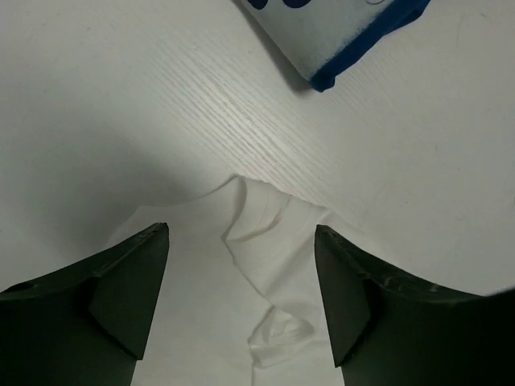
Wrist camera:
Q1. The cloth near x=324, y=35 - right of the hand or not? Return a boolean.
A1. true

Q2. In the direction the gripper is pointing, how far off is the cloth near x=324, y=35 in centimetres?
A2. Around 14.6 centimetres forward.

